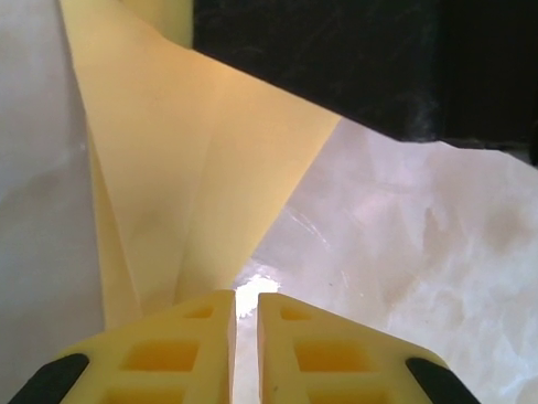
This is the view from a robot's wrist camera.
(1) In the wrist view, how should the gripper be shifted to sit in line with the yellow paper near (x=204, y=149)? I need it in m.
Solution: left 0.011 m; up 0.026 m
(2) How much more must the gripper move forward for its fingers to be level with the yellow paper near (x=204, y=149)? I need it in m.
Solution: 0.027 m
